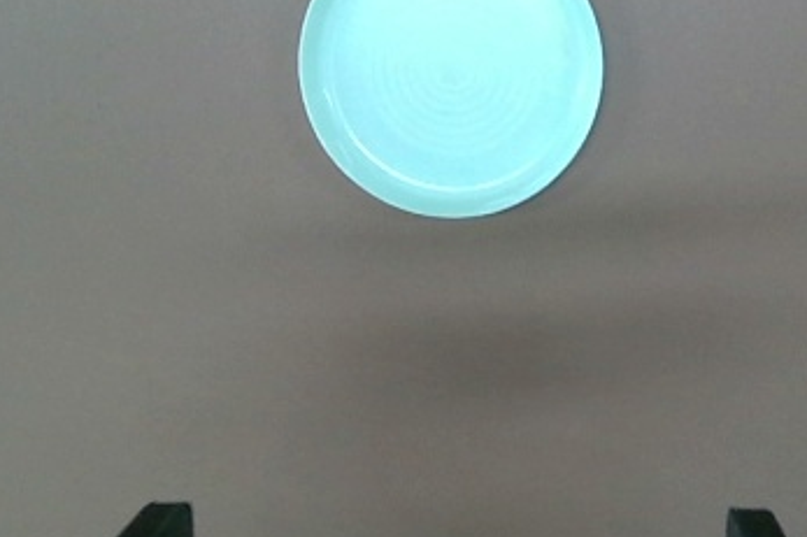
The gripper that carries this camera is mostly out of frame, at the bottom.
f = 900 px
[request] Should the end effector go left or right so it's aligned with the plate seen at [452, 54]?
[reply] Left, no doubt.
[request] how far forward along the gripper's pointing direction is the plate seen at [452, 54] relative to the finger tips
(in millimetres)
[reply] Approximately 406 mm.
